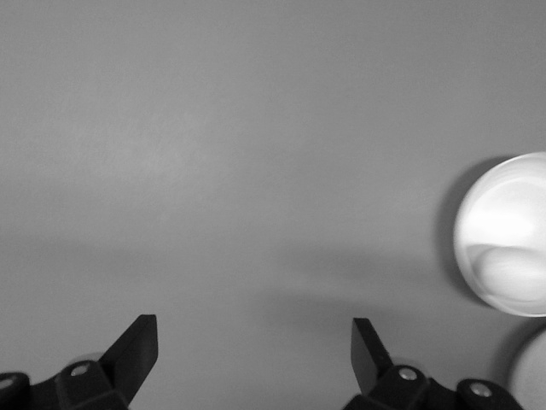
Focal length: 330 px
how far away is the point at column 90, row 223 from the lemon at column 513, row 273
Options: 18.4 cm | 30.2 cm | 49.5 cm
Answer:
49.5 cm
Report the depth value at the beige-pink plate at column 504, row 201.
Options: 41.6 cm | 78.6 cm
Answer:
41.6 cm
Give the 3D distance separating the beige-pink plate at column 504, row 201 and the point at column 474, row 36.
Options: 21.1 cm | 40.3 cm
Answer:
21.1 cm
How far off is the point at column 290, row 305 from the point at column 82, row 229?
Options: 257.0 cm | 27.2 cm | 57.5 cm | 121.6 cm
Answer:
27.2 cm
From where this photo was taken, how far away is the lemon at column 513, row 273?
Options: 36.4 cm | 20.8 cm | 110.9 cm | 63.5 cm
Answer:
36.4 cm
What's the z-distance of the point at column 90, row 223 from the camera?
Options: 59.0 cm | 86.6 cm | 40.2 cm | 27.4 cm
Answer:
40.2 cm
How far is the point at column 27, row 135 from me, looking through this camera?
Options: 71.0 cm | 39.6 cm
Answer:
39.6 cm
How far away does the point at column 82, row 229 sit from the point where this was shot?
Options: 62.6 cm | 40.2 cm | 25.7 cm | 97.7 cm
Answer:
40.2 cm
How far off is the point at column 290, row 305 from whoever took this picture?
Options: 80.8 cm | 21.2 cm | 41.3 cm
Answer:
41.3 cm
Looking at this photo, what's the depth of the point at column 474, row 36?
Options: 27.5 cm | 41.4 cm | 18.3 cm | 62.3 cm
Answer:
41.4 cm
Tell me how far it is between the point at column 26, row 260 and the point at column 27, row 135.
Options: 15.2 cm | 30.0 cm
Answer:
15.2 cm
